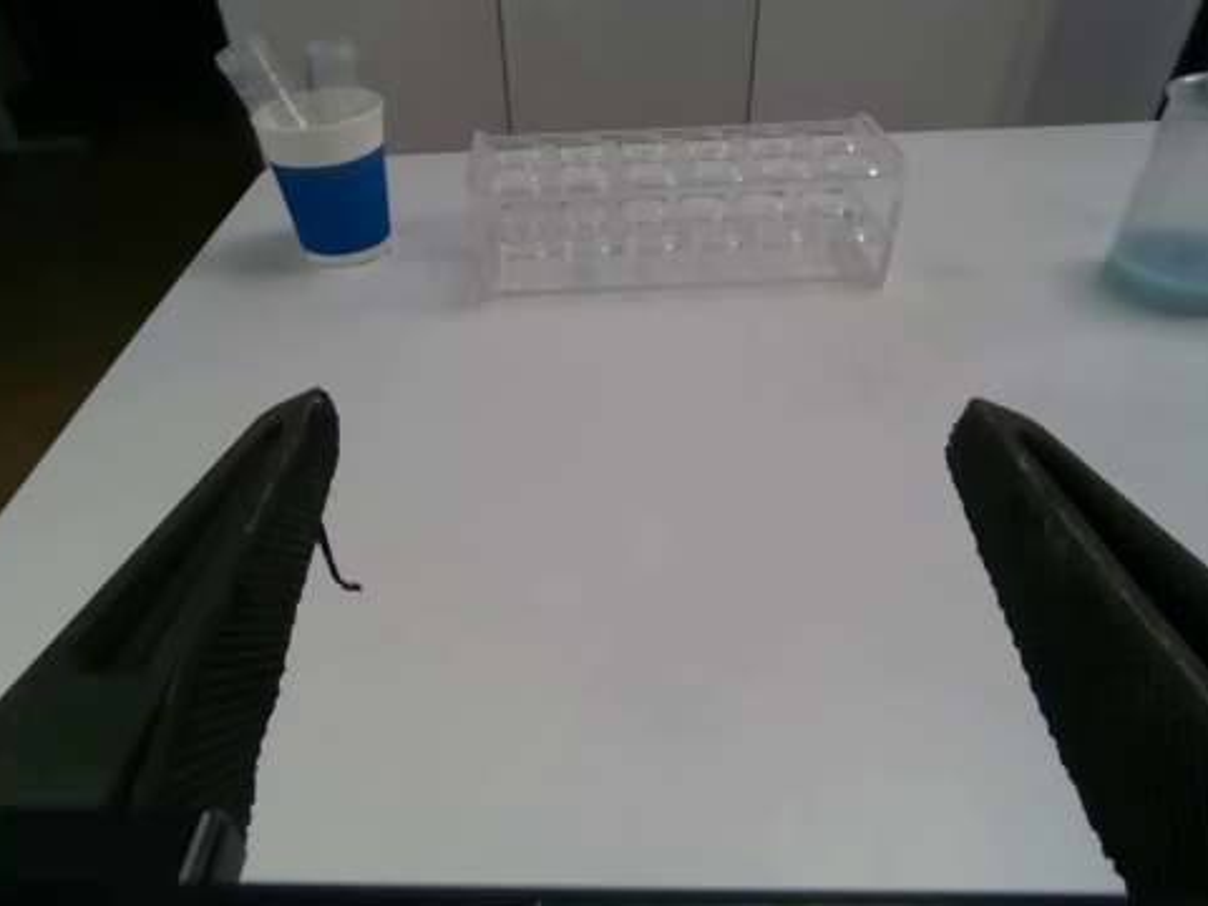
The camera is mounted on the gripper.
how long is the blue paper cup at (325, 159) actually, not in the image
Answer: Roughly 0.10 metres at its longest.
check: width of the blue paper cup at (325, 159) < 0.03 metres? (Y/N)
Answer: N
